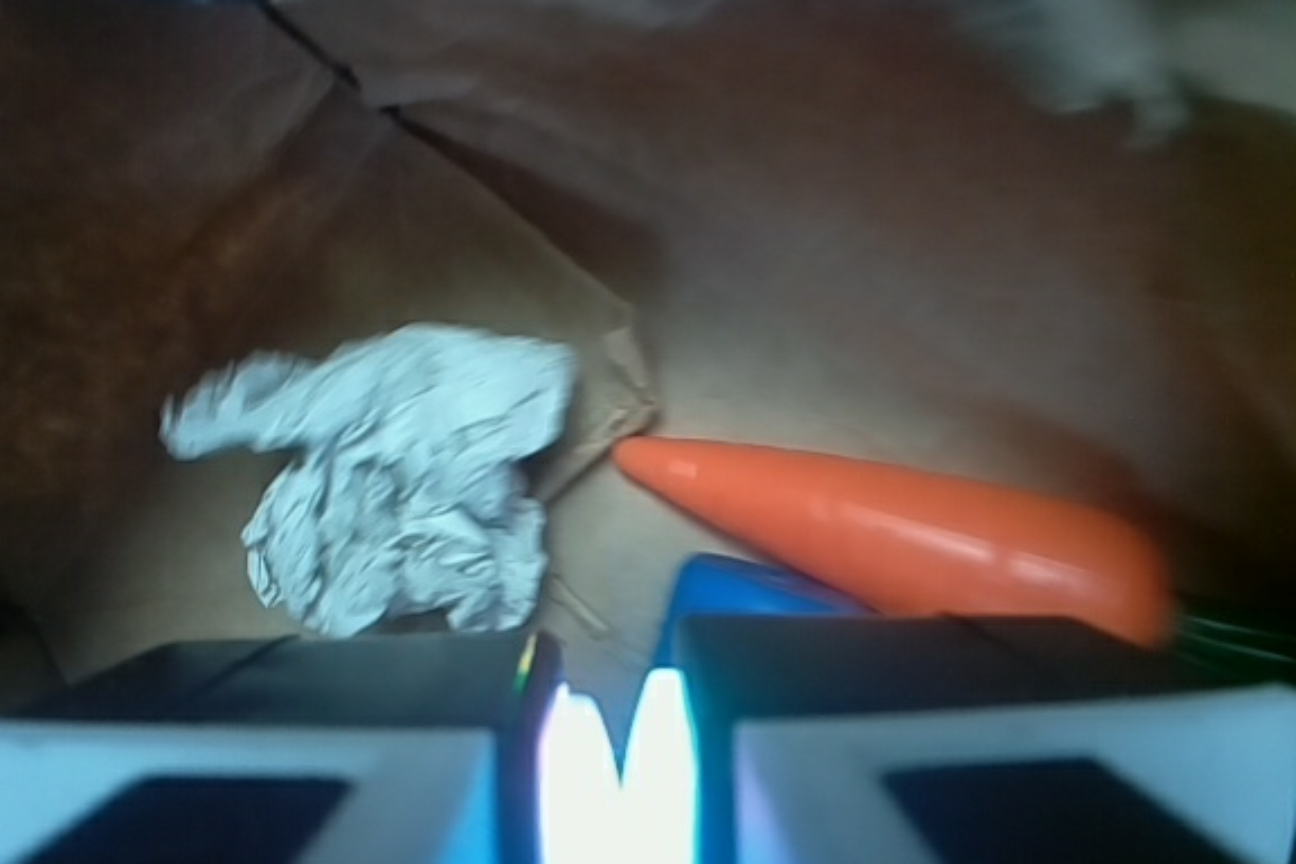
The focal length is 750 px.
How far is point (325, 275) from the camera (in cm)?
17.2
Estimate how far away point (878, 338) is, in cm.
14.2
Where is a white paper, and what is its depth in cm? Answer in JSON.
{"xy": [399, 511], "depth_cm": 12.3}
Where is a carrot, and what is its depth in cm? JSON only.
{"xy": [914, 543], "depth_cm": 12.5}
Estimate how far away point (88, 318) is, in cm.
15.6
